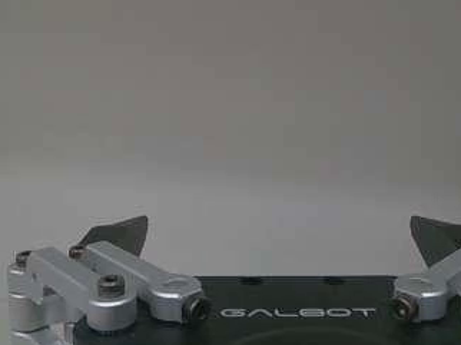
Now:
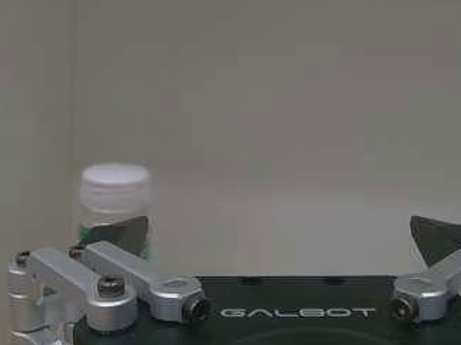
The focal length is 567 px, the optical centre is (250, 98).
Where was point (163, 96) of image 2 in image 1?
out of view
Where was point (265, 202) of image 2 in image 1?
out of view
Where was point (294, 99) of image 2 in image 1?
out of view
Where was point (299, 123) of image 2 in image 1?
[1, 98]
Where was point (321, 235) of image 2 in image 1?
[29, 209]
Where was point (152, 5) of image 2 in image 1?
out of view
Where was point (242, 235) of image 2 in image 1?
out of view
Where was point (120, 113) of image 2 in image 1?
out of view
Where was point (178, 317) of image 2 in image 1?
on the gripper
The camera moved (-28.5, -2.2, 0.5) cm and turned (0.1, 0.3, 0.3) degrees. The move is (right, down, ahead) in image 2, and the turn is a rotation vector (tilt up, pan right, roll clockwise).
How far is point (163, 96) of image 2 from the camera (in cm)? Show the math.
Same point in image 1: out of view, so can't triangulate
Depth by eye ≈ 52.7 cm
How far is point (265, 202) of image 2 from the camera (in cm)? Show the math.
Same point in image 1: out of view, so can't triangulate
Depth by eye ≈ 54.0 cm
